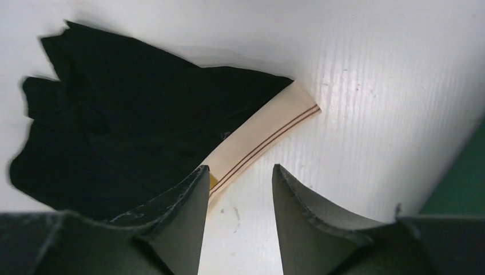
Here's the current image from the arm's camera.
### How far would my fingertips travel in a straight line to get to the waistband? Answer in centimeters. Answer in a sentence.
Measured from the fingertips, the waistband is 8.9 cm away.

